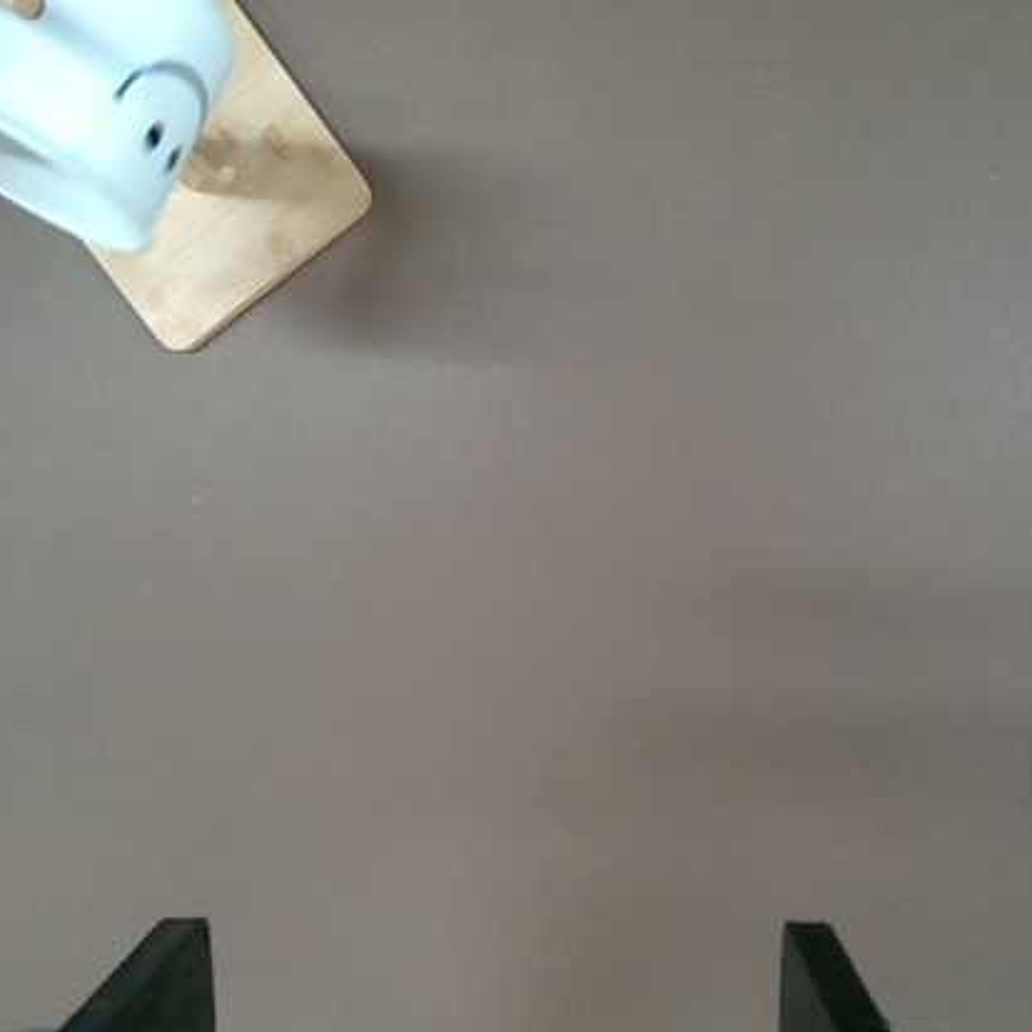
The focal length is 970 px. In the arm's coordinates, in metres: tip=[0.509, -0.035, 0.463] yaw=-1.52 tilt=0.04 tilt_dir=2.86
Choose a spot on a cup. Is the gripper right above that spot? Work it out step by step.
Cup: at (71, 105)
Spot straight below the gripper: (553, 612)
Gap right in the image ≈ -0.146 m
Gap up in the image ≈ 0.206 m
Image right, in the arm's axes = (cos(yaw), sin(yaw)) = (cos(-1.52), sin(-1.52)) = (0.051, -0.999)
Image up, in the arm's axes = (-sin(yaw), cos(yaw)) = (0.999, 0.051)
Move = gap right · image right + gap up · image up = -0.146 · (0.051, -0.999) + 0.206 · (0.999, 0.051) = (0.198, 0.156) m
Target = tip + move = (0.509, -0.035) + (0.198, 0.156) = (0.707, 0.121) m
Distance to move = √(0.198² + 0.156²) = 0.252 m
Lined up (within 0.02 m)? 0.252 ≥ 0.02, so no
